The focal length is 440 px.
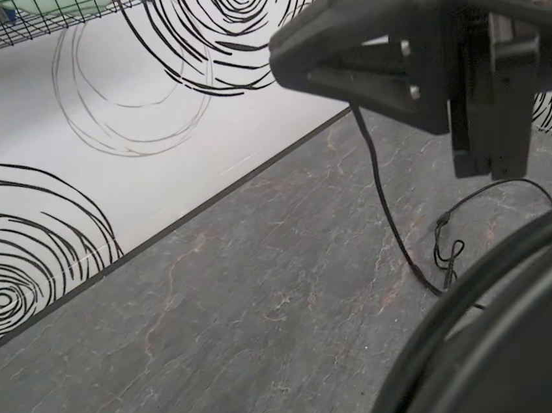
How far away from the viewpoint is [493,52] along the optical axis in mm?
121

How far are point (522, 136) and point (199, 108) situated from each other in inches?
23.49

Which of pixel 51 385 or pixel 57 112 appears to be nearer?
pixel 51 385

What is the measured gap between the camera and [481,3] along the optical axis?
0.125 meters

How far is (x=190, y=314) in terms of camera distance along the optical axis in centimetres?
55.1

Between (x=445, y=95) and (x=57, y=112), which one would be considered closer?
(x=445, y=95)

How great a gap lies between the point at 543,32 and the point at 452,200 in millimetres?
487

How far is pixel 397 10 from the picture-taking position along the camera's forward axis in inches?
5.80

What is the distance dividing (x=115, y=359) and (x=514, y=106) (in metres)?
0.509

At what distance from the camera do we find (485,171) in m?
0.161

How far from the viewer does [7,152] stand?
1.907ft

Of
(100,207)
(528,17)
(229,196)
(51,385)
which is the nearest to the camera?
(528,17)

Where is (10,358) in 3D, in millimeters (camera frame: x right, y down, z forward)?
(-296, 168, 569)

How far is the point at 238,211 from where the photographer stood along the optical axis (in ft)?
2.223

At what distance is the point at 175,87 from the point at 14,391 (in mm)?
396

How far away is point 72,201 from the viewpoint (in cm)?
63.8

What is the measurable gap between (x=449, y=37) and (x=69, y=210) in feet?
1.929

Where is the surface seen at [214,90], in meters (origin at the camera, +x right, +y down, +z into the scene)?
(-0.080, -0.156, 0.702)

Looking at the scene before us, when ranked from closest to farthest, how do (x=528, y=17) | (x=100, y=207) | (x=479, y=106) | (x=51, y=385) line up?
(x=528, y=17) → (x=479, y=106) → (x=51, y=385) → (x=100, y=207)

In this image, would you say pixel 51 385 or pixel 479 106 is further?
pixel 51 385

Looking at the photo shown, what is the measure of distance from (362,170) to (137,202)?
332 millimetres

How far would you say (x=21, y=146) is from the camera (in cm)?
58.8

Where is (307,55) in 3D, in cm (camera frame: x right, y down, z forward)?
(1.5, -5.6, 18.3)
